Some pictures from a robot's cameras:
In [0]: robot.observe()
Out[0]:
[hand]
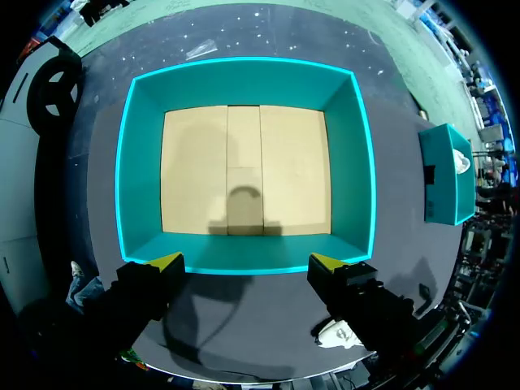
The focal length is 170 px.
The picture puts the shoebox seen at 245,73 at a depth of 23 centimeters.
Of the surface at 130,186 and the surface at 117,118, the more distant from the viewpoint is the surface at 117,118.
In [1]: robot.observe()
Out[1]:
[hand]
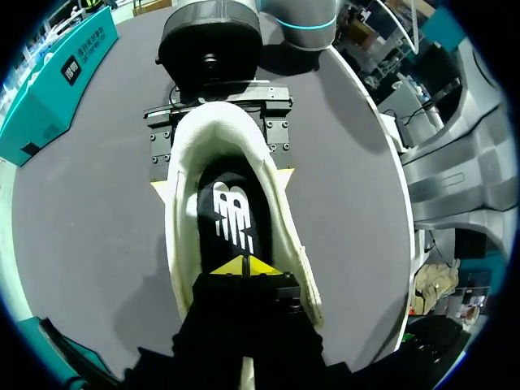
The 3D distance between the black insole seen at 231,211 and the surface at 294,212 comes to 9 centimeters.
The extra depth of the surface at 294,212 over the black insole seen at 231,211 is 6 centimeters.
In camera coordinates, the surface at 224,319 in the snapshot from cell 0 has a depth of 33 centimeters.
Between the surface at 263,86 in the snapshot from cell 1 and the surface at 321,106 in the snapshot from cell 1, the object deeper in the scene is the surface at 321,106 in the snapshot from cell 1.
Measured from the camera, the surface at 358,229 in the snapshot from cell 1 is 21 centimeters away.
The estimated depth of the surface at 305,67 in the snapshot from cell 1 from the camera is 26 centimeters.
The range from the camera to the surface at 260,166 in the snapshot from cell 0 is 33 centimeters.
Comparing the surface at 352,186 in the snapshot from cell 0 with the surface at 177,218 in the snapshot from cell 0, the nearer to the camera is the surface at 352,186 in the snapshot from cell 0.
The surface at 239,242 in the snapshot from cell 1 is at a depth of 13 centimeters.
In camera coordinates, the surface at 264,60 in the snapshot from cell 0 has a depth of 20 centimeters.
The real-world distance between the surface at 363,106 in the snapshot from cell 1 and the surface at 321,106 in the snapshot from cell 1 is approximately 13 centimeters.
